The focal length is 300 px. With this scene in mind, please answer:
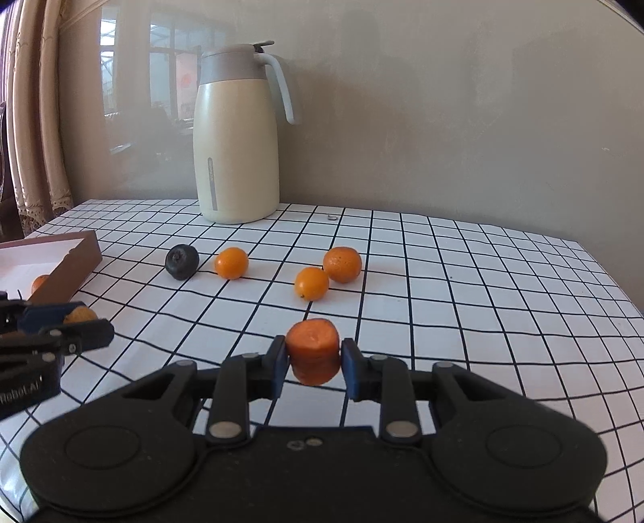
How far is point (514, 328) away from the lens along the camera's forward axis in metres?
0.24

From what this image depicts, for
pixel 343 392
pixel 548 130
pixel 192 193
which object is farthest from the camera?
pixel 192 193

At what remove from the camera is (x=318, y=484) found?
0.140 ft

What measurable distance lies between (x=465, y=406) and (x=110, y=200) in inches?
30.36

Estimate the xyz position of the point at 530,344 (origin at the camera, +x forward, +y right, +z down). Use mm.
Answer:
(222, 202, 67)

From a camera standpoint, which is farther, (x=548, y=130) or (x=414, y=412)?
(x=548, y=130)

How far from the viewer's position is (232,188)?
15.92 inches

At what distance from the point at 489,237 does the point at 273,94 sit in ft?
1.36

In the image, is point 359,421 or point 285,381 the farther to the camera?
point 285,381

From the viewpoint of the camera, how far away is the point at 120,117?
0.51 meters

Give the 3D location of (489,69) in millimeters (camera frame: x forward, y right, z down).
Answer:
(341, 283, -332)

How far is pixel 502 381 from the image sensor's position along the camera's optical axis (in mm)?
192

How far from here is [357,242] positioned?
391 millimetres

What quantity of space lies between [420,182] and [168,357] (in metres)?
0.45

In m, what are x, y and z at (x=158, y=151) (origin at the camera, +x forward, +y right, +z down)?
(0.539, -0.331, -0.259)

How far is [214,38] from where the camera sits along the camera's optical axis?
40.1cm

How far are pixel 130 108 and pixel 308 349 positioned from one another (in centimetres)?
67.6

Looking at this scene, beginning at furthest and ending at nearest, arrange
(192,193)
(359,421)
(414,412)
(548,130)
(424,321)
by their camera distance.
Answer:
(192,193) > (548,130) > (424,321) > (359,421) > (414,412)

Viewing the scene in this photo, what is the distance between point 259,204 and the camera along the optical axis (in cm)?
43.5

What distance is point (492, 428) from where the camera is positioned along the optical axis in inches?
2.02

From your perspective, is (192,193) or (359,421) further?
(192,193)

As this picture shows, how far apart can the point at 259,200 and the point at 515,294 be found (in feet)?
1.21

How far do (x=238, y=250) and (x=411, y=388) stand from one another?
0.26m
